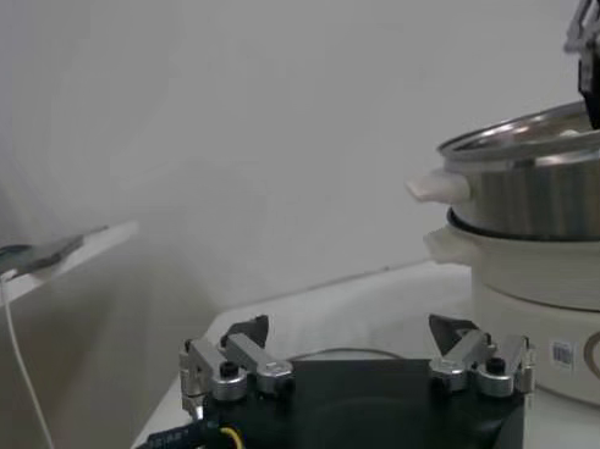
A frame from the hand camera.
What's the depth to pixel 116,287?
~0.764 m
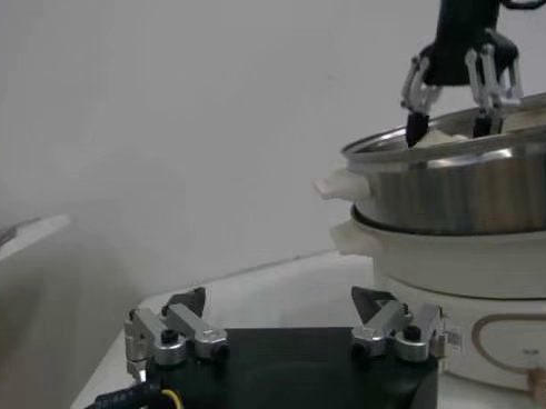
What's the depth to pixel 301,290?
~0.593 m
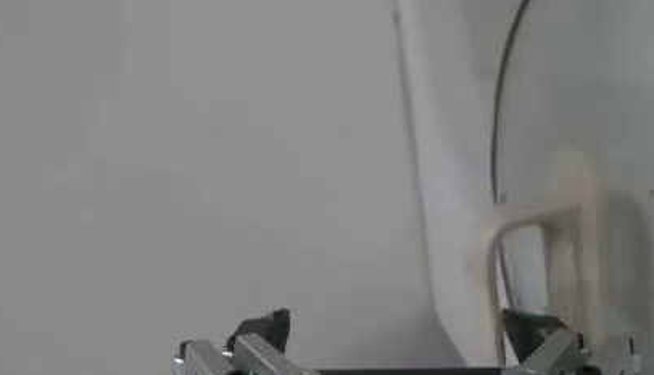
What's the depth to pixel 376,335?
~0.606 m
